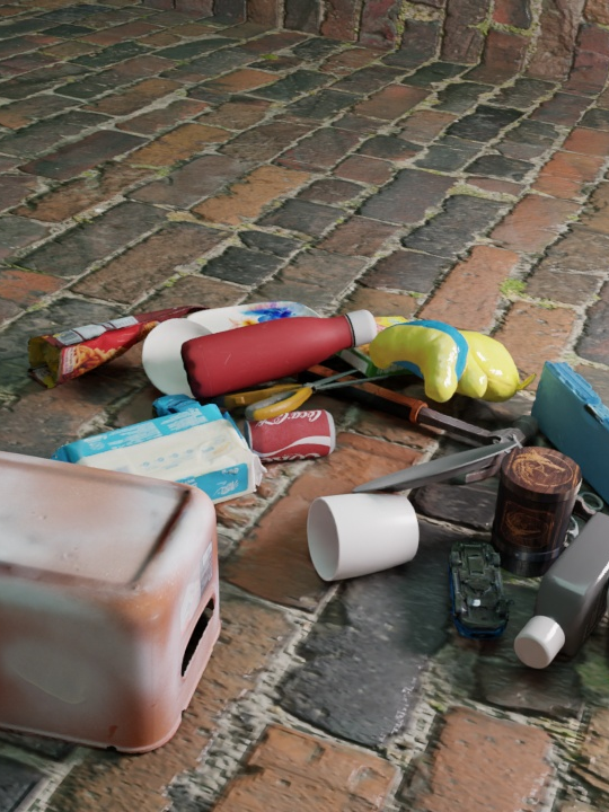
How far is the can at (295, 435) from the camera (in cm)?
117.4
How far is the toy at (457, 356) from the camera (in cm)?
125.4
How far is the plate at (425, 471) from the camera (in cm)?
107.6
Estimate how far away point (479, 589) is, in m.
0.96
